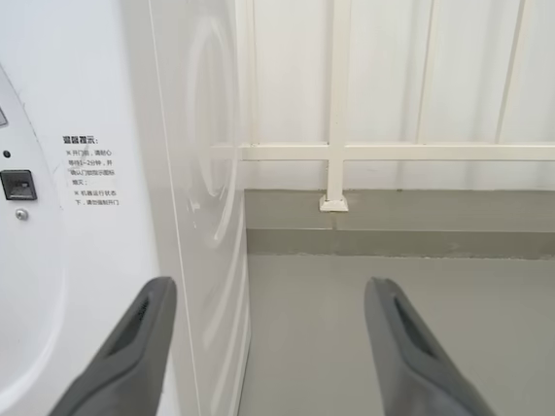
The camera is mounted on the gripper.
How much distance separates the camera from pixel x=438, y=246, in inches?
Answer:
approximately 47.8 in
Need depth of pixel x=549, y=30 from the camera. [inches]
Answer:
approximately 48.8 in
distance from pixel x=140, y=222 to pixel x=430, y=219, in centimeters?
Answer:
approximately 106.5 cm
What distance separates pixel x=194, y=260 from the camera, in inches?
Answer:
approximately 17.3 in
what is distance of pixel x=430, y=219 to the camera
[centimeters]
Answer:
approximately 126.5 cm
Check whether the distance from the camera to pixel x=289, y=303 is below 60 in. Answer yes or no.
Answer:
yes
